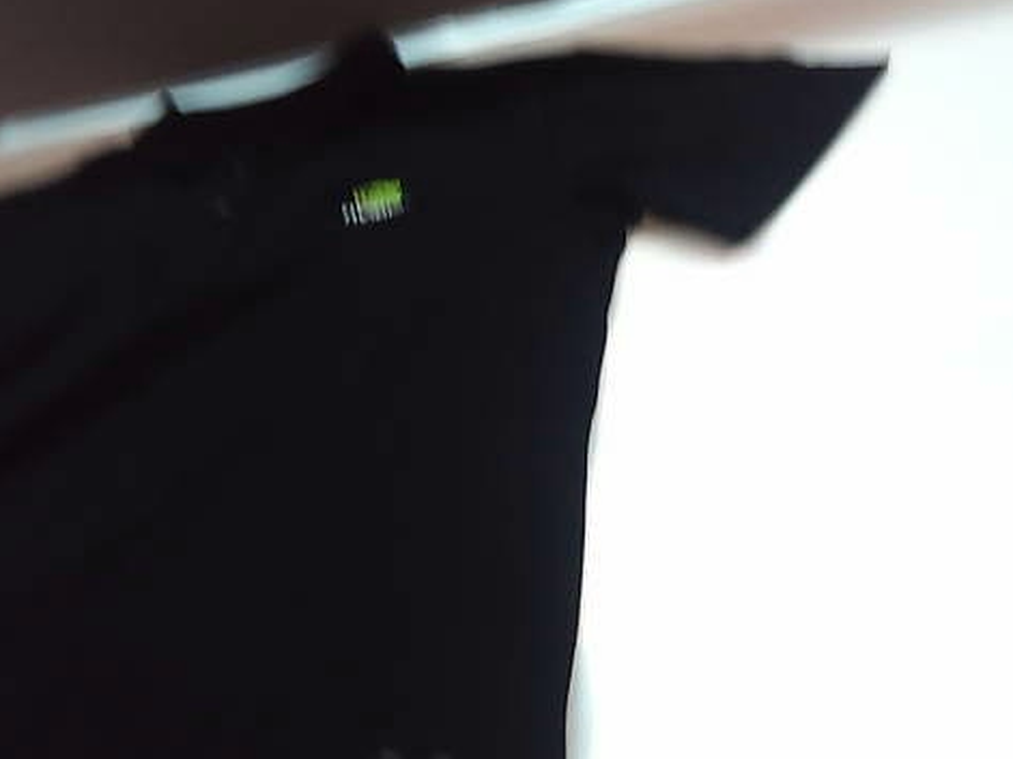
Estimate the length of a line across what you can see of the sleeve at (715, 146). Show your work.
Real size ≈ 14.1 cm
Edges: (566, 144), (824, 149)
Size in the image = √((824 - 566)² + (149 - 144)²) = 258 px
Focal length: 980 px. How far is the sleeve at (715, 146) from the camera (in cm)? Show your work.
Distance = focal length × real size / size in the image = 980 × 14.1 / 258 = 53.6 cm
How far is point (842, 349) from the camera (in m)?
0.382
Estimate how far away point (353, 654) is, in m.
0.334
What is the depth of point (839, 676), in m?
0.286
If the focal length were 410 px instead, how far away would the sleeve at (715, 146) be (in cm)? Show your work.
Distance = focal length × real size / size in the image = 410 × 14.1 / 258 = 22.4 cm
